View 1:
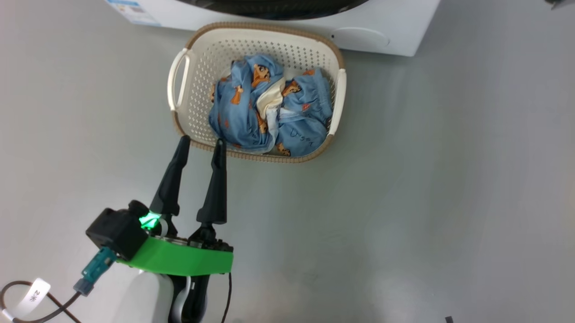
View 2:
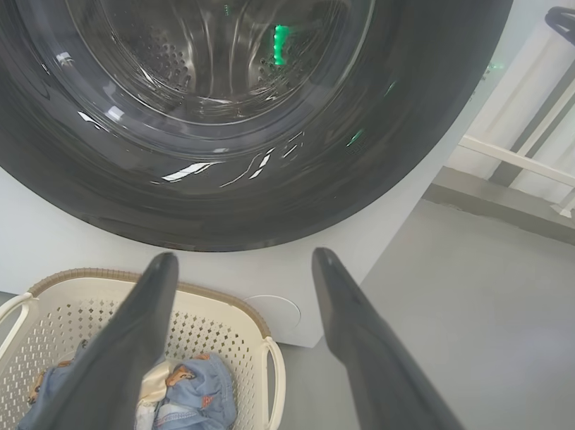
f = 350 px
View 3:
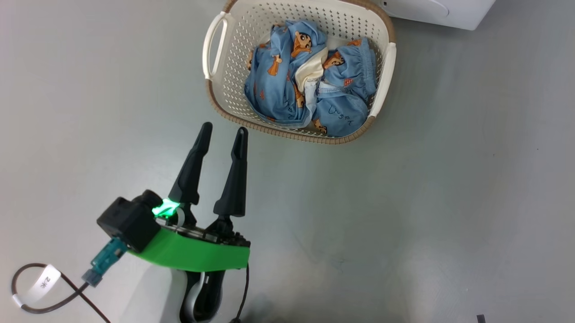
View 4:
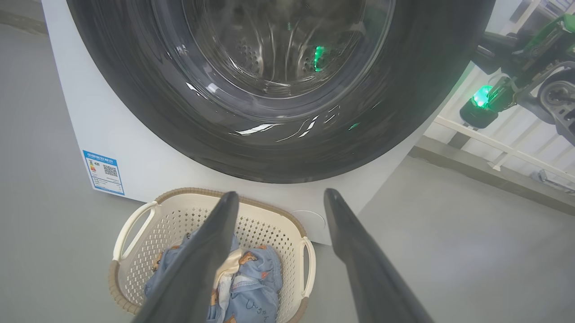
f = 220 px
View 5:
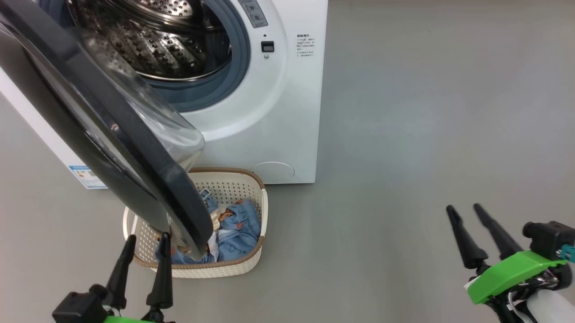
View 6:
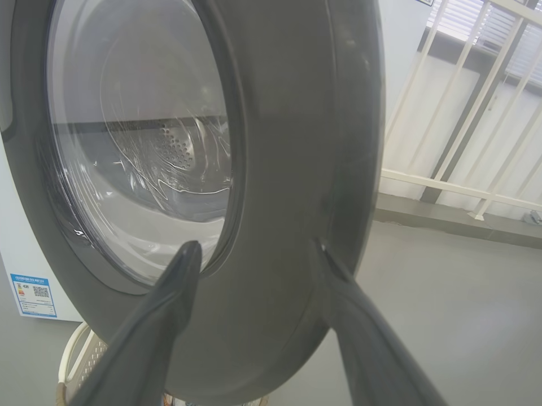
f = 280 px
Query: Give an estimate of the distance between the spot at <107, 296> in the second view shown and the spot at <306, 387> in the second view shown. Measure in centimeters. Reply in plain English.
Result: Straight-line distance, the spot at <107, 296> in the second view shown to the spot at <306, 387> in the second view shown: 34.1 cm.
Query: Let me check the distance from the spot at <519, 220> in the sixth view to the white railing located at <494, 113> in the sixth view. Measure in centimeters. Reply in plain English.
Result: Measured in 3D, the distance from the spot at <519, 220> in the sixth view to the white railing located at <494, 113> in the sixth view is 81.0 cm.
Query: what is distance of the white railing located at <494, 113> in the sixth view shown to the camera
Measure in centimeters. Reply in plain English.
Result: From the lens, the white railing located at <494, 113> in the sixth view shown is about 144.3 cm away.
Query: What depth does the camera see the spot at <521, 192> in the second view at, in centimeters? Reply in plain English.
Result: The distance between the lens and the spot at <521, 192> in the second view is 168.7 cm.
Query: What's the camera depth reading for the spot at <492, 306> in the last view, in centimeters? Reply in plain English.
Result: The spot at <492, 306> in the last view sits 99.6 cm from the camera.
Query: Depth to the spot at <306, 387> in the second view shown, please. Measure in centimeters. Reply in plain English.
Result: The estimated depth of the spot at <306, 387> in the second view shown from the camera is 55.4 cm.
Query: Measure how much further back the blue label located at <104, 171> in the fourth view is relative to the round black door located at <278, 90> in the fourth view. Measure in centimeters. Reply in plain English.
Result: The camera's distance to the blue label located at <104, 171> in the fourth view is greater than its distance to the round black door located at <278, 90> in the fourth view by 6.9 cm.
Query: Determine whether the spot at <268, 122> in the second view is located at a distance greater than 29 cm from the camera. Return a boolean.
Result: true
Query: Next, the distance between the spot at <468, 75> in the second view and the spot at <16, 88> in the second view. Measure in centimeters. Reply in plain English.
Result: The spot at <468, 75> in the second view and the spot at <16, 88> in the second view sit about 39.2 cm from each other.
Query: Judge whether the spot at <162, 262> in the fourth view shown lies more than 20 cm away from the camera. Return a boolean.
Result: true
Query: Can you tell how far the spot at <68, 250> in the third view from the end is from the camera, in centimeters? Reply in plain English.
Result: The estimated depth of the spot at <68, 250> in the third view from the end from the camera is 40.2 cm.
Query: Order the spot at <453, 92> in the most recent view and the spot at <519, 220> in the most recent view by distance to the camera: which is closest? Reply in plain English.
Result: Out of the spot at <453, 92> in the most recent view and the spot at <519, 220> in the most recent view, closest to the camera is the spot at <453, 92> in the most recent view.
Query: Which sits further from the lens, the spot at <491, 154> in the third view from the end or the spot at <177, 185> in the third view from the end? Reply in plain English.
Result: For the spot at <177, 185> in the third view from the end versus the spot at <491, 154> in the third view from the end, the deeper object is the spot at <491, 154> in the third view from the end.
